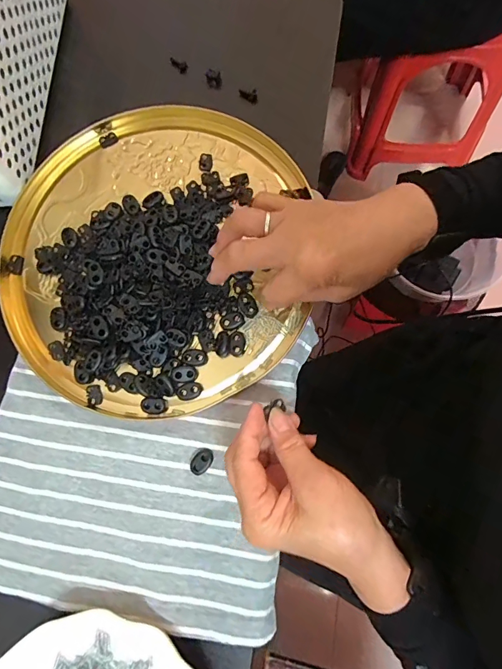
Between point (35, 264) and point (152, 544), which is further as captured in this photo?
point (35, 264)

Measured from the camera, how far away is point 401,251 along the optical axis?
291mm

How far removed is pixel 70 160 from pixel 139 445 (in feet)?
0.946

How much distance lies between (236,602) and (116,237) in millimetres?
316

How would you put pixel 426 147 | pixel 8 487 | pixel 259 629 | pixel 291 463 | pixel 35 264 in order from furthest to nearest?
pixel 426 147, pixel 35 264, pixel 8 487, pixel 259 629, pixel 291 463

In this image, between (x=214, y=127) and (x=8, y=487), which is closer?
(x=8, y=487)

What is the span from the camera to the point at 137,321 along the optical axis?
338mm

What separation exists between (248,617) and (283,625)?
0.496 meters

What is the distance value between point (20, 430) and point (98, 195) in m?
0.232

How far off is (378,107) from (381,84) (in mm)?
60

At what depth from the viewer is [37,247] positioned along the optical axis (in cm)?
38.7

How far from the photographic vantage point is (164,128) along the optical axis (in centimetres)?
40.4

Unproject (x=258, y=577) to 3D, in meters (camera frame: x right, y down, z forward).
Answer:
(0.006, 0.193, 0.317)

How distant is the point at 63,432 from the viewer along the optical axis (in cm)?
35.0

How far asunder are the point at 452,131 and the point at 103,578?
4.746 feet

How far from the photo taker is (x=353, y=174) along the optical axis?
1.214 m

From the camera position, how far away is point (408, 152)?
3.598 ft

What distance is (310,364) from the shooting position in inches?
18.99

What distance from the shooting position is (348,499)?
0.252 m

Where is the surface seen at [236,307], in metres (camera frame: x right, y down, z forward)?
(-0.013, -0.024, 0.357)

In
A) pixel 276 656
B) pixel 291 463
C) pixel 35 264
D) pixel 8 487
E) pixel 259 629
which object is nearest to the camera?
pixel 291 463

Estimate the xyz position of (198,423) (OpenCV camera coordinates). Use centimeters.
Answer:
(-4.5, 7.6, 34.2)
